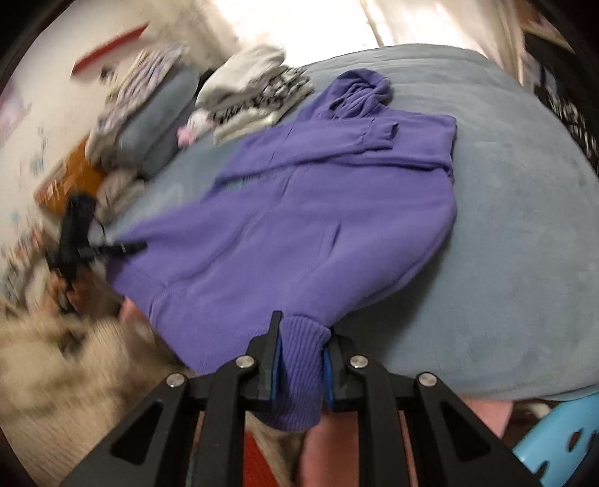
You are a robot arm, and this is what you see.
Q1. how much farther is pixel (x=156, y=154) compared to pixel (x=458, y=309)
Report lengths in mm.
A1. 714 mm

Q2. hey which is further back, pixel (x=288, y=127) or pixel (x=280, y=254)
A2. Pixel (x=288, y=127)

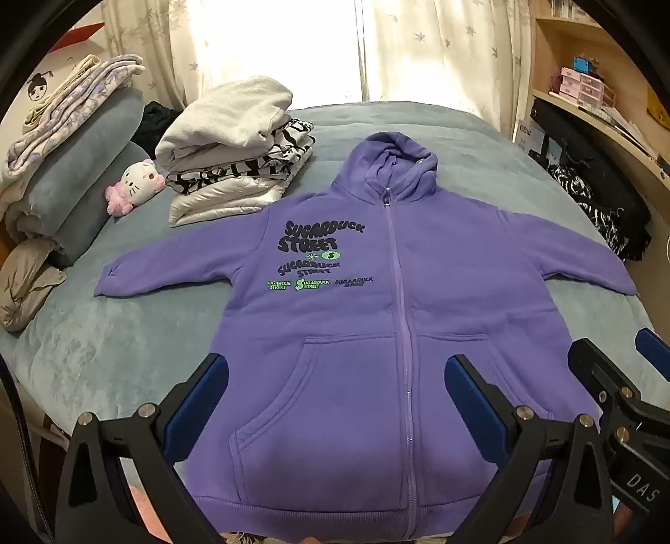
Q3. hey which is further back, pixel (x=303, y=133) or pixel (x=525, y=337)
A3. Pixel (x=303, y=133)

